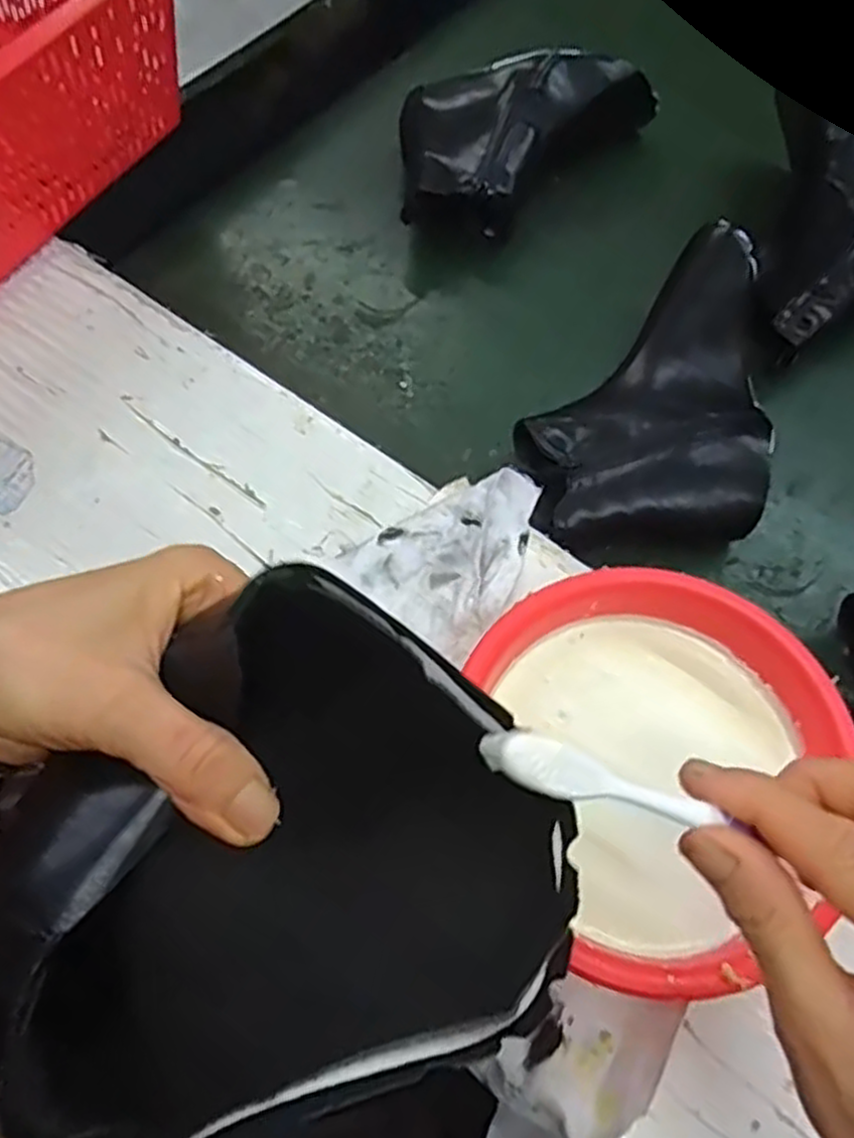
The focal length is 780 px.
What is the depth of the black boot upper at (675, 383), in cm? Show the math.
Edge pixels: (710, 223), (708, 546)
True span ~ 22.8 cm
Span in the image = sqrt((710 - 708)**2 + (546 - 223)**2) = 323 px
Distance = focal length * true span / span in the image = 780 * 22.8 / 323 = 55.1 cm
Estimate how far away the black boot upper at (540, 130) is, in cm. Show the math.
Edge pixels: (404, 184), (657, 97)
True span ~ 22.9 cm
Span in the image = sqrt((657 - 404)**2 + (184 - 97)**2) = 268 px
Distance = focal length * true span / span in the image = 780 * 22.9 / 268 = 66.6 cm
